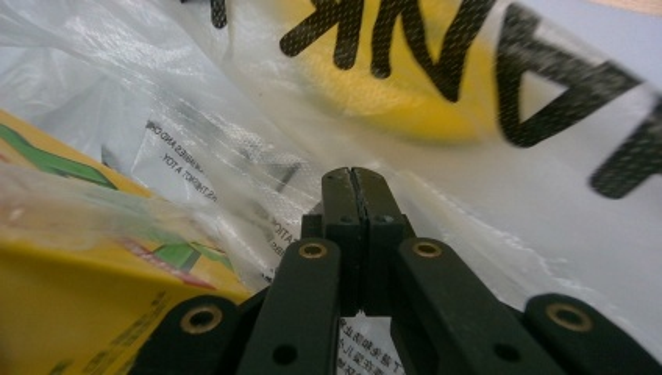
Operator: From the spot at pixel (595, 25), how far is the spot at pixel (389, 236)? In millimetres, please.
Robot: 159
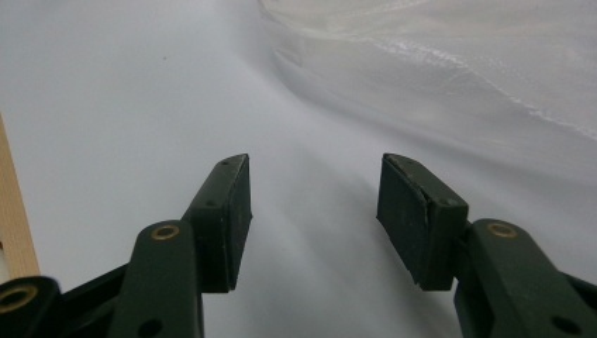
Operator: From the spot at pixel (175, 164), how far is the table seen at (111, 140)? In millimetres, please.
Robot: 51
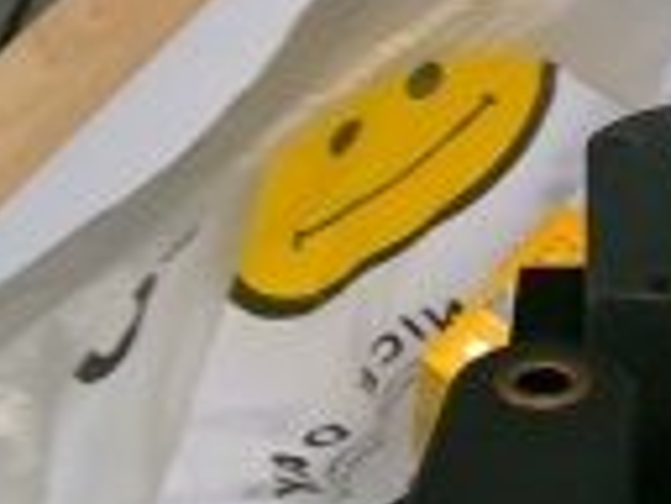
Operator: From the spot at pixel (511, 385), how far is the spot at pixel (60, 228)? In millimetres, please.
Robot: 395
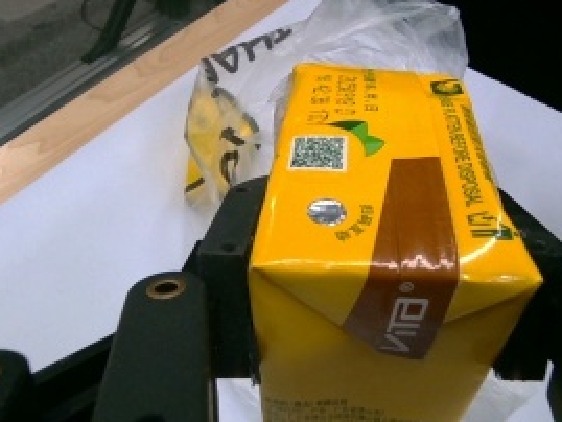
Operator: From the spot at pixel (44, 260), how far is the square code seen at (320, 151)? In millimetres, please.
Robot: 276
